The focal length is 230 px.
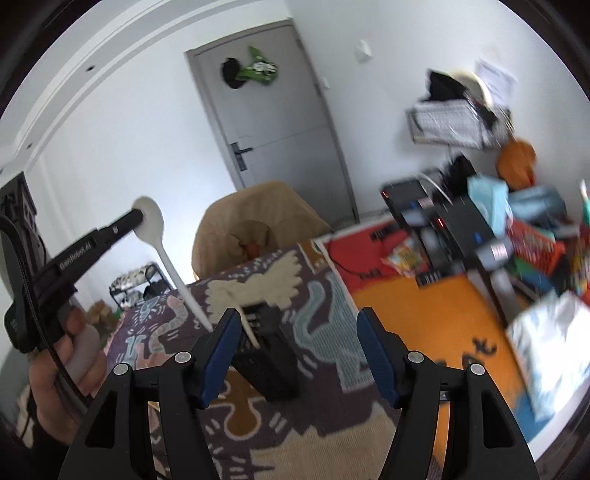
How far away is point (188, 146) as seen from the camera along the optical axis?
140.4cm

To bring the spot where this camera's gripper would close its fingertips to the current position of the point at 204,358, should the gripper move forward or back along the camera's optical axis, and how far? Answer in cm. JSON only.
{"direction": "back", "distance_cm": 5.8}

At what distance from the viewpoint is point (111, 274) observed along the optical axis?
5.721ft

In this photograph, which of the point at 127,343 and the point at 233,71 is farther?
the point at 233,71

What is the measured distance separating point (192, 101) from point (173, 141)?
335 millimetres

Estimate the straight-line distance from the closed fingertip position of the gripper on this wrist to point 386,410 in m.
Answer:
0.175

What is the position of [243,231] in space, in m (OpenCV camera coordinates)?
(-0.190, -0.078, 0.772)

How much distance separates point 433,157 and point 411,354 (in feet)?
2.540

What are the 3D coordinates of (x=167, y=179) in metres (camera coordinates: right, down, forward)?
(-1.021, -0.581, 1.486)

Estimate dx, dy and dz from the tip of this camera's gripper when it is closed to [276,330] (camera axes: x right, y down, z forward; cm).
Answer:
(-2.2, 3.7, 8.1)

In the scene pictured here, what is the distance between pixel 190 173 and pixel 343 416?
1.748m

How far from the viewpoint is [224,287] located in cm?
53.7

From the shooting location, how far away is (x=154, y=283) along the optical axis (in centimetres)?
169.3

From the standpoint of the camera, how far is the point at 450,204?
0.266 m

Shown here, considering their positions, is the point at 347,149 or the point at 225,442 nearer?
the point at 225,442

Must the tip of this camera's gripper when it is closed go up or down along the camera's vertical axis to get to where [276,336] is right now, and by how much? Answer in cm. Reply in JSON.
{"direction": "down", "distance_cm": 4.5}

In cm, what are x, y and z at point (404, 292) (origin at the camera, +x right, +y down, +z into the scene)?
(17.7, 6.3, 34.7)

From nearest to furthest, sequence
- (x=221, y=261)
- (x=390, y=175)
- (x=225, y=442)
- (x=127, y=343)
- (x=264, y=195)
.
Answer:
(x=225, y=442)
(x=127, y=343)
(x=264, y=195)
(x=221, y=261)
(x=390, y=175)

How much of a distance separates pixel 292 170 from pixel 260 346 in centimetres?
158.1

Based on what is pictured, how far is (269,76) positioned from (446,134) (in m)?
1.343

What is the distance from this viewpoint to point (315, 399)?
0.781 ft

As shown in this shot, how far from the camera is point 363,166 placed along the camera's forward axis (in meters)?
1.303

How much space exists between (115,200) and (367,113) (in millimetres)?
2005

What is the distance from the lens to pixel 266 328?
0.691 ft

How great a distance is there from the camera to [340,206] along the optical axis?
181.2cm

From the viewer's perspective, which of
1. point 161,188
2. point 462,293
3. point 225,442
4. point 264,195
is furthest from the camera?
point 161,188

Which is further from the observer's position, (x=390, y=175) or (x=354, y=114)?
(x=354, y=114)
